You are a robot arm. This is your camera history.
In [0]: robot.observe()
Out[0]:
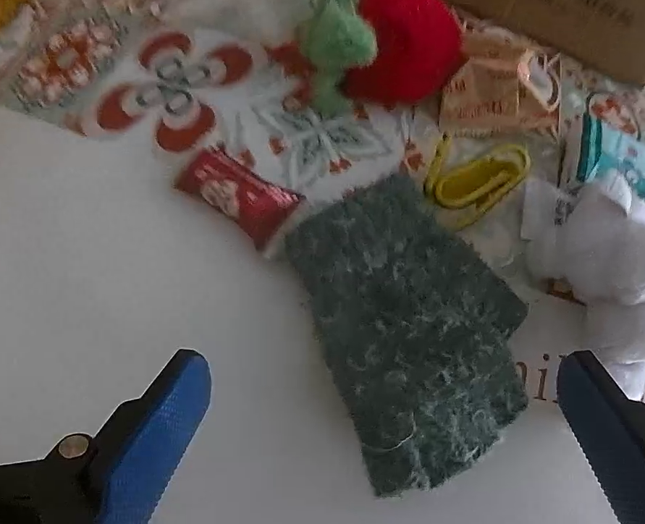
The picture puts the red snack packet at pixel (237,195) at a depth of 19.6 cm.
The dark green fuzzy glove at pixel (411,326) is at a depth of 17.4 cm.
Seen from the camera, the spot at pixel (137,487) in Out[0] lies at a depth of 7.6 cm.
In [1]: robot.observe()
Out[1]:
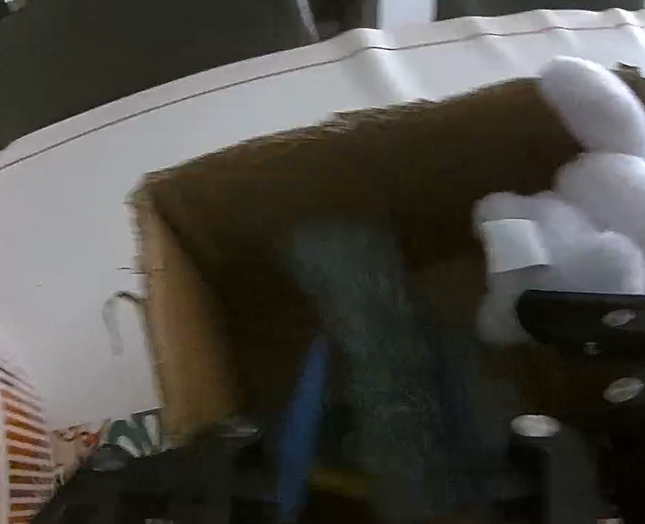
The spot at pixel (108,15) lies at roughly 34.7 cm from the camera.
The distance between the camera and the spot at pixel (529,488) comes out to 6.8 cm.
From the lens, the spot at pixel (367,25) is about 130.8 cm away.
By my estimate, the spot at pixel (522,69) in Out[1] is 38.4 cm from the camera.
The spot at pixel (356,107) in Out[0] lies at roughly 24.0 cm from the camera.
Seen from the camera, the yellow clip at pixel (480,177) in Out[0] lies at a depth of 20.6 cm.
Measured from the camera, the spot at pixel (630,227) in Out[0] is 15.2 cm away.
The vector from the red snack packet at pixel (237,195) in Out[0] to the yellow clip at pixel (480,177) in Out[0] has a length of 11.6 cm.
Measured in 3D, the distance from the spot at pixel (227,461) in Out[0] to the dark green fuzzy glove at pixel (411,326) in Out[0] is 9.7 cm.
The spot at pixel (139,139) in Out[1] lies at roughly 37.8 cm from the camera.
